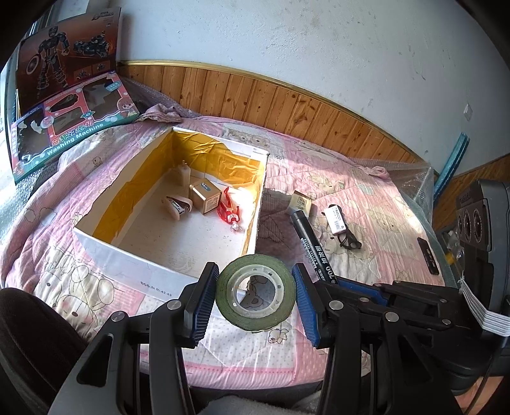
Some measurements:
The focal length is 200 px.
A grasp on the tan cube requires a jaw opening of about 0.07 meters.
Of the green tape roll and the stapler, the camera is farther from the stapler.
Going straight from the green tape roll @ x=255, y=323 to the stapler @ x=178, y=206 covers 0.31 meters.
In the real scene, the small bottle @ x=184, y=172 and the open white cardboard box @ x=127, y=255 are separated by 0.28 meters, point to point.
